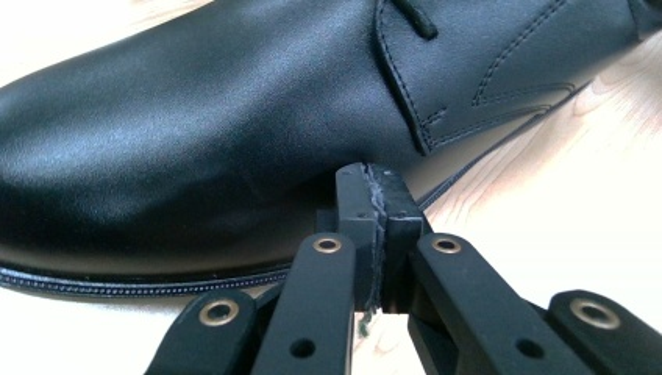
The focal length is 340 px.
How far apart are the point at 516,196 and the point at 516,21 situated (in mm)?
94

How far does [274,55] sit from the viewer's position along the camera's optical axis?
0.098 metres

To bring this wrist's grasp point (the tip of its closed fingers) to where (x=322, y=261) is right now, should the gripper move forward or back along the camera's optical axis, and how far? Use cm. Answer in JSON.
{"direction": "back", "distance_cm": 4.4}

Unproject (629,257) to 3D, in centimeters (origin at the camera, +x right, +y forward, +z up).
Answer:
(15.6, 17.5, -3.6)

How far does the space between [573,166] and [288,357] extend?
0.206 meters

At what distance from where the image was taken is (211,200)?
9.6 cm

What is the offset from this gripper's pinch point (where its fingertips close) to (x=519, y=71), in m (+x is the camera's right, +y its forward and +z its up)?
(0.057, 0.007, 0.043)

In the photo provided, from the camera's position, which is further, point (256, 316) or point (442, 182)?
point (442, 182)

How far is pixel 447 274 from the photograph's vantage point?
6.4cm

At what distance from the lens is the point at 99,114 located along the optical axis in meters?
0.094

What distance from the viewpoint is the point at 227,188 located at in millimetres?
97

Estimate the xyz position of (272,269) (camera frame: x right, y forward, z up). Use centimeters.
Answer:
(-2.1, 12.1, -2.9)

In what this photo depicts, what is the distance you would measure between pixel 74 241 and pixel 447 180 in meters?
0.139

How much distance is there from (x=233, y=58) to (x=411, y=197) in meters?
0.065

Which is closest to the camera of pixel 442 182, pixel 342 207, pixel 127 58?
pixel 342 207

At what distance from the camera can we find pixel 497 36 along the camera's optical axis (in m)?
0.109

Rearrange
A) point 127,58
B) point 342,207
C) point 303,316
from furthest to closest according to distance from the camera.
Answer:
point 127,58
point 342,207
point 303,316

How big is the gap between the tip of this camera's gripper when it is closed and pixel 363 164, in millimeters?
9

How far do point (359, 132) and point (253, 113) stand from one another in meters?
0.032

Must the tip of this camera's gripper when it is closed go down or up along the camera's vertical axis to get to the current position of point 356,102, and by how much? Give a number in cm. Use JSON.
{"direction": "up", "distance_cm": 2.8}

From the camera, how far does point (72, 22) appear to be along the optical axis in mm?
158

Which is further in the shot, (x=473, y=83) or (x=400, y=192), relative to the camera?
(x=473, y=83)

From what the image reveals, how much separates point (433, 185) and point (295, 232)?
65mm

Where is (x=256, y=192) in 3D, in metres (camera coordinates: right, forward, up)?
(-0.022, 0.100, -0.002)

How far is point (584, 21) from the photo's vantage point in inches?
4.69

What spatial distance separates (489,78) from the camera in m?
0.115

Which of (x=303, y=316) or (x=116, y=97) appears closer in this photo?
(x=303, y=316)
